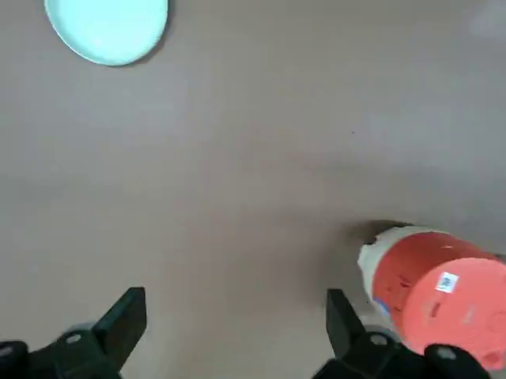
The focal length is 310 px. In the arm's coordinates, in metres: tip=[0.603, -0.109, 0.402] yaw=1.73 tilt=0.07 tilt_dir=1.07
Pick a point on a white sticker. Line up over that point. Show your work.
White sticker: at (447, 282)
Where the gripper would land: (240, 183)
Error right in the picture ≈ 0.274 m
Error up in the picture ≈ -0.110 m
Picture right, in the arm's axes = (cos(yaw), sin(yaw)) = (cos(1.73), sin(1.73)) = (-0.159, 0.987)
Picture up, in the arm's axes = (-sin(yaw), cos(yaw)) = (-0.987, -0.159)
Move = error right · picture right + error up · picture up = 0.274 · (-0.159, 0.987) + (-0.110) · (-0.987, -0.159) = (0.065, 0.288) m
Goal = tip + move = (0.603, -0.109) + (0.065, 0.288) = (0.668, 0.179) m
Distance to move = √(0.065² + 0.288²) = 0.295 m
Lined up before the move (within 0.02 m)? 0.295 ≥ 0.02, so no
